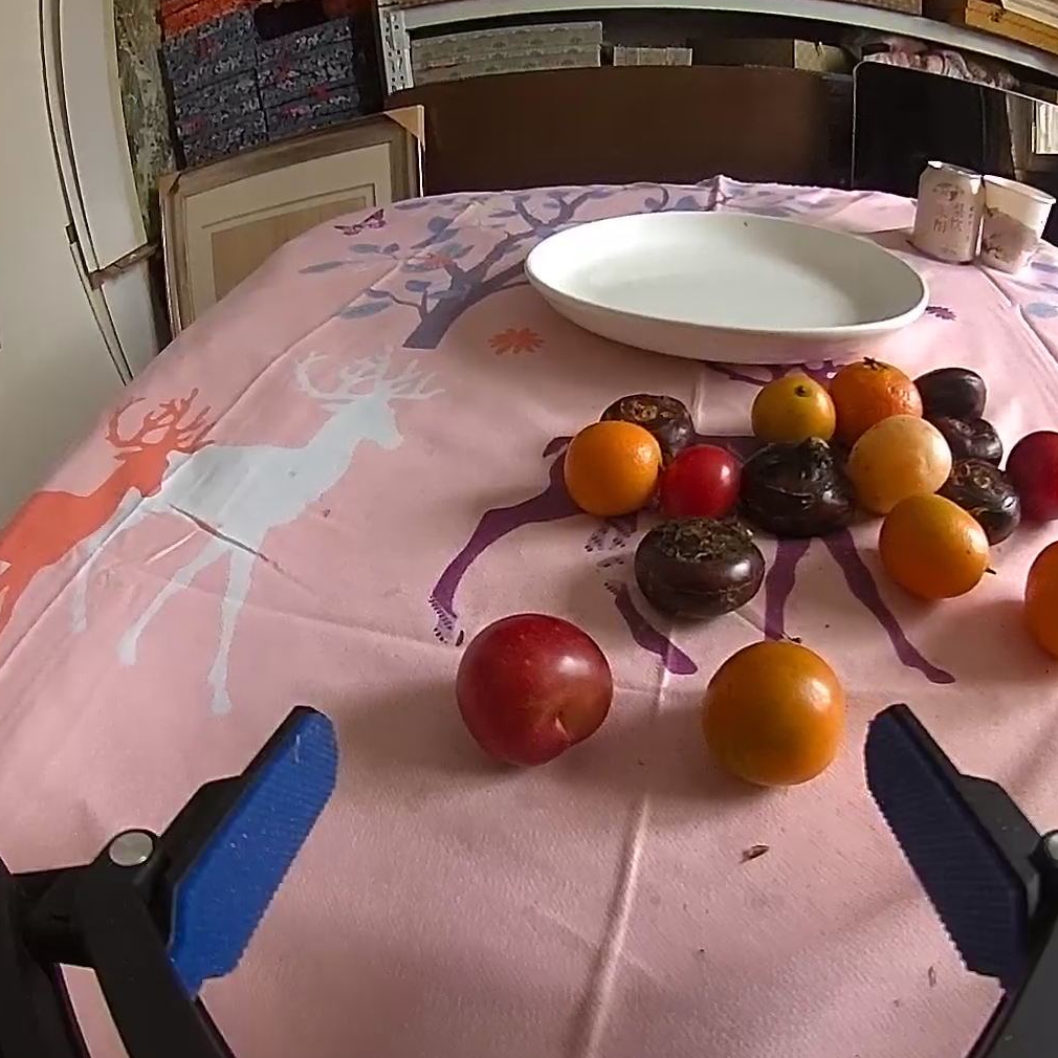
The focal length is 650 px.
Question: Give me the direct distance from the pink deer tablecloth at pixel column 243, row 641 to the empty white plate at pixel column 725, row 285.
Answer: About 365 millimeters

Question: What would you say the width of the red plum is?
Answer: About 40 millimeters

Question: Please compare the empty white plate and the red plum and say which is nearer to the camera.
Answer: The red plum

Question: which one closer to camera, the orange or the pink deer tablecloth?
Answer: The orange

